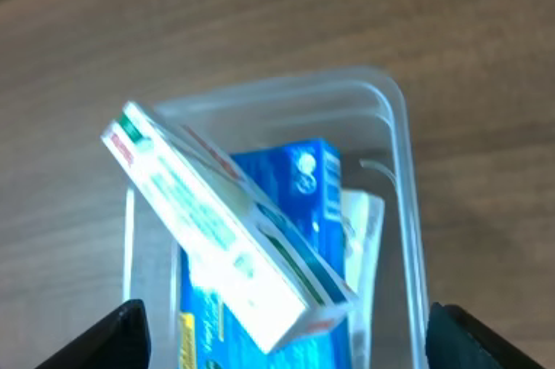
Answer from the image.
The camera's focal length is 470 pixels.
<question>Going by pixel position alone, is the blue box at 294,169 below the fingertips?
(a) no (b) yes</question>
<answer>(a) no</answer>
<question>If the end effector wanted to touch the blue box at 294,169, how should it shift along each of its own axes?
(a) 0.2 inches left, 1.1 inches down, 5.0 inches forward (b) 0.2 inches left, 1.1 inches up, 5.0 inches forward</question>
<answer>(a) 0.2 inches left, 1.1 inches down, 5.0 inches forward</answer>
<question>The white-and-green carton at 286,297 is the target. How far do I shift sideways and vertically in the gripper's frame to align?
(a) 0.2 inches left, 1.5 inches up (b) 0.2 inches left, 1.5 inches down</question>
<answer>(b) 0.2 inches left, 1.5 inches down</answer>
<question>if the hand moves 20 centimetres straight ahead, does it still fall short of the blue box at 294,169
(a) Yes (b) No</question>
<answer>(b) No</answer>
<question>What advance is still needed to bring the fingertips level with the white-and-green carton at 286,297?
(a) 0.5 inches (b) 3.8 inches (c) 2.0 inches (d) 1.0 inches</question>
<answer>(c) 2.0 inches</answer>
